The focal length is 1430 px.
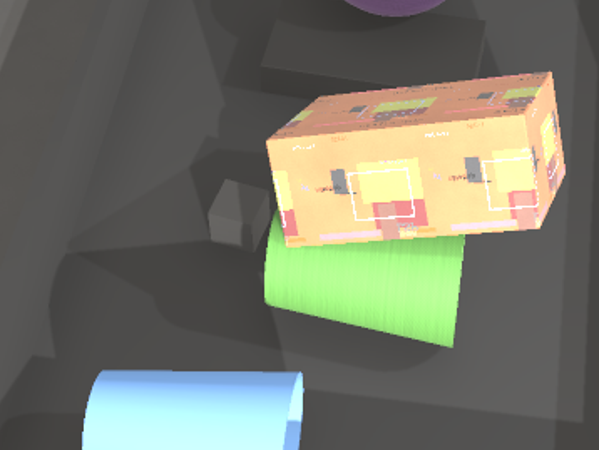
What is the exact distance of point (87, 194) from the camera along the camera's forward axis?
961mm

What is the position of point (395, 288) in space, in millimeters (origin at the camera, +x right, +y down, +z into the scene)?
(56, 37, 827)

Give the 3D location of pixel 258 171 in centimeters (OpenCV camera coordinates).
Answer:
(-2.8, -3.6, 96.9)

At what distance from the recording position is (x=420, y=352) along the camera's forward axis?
0.878 meters

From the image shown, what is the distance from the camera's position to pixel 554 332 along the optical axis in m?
0.884

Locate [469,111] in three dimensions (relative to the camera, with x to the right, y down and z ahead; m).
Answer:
(0.096, -0.064, 0.802)

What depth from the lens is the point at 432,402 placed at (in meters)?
0.856

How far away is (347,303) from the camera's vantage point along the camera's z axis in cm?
84.0

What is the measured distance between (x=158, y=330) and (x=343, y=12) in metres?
0.279

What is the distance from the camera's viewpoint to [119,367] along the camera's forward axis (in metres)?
0.878

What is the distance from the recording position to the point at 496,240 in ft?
3.045

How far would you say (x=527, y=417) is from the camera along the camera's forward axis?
0.848 meters

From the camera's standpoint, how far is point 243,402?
770 millimetres

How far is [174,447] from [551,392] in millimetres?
235
